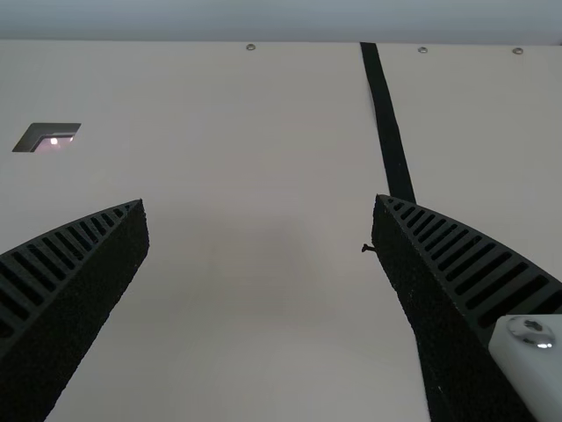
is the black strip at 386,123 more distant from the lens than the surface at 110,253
Yes.
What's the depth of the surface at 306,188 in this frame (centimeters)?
Roughly 35 centimeters.
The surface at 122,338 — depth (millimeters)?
Roughly 262 millimeters.
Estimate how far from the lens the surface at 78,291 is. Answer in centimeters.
Roughly 8 centimeters.
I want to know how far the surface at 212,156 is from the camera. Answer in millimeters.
Roughly 379 millimeters.
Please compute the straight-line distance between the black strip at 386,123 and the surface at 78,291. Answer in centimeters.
Roughly 39 centimeters.
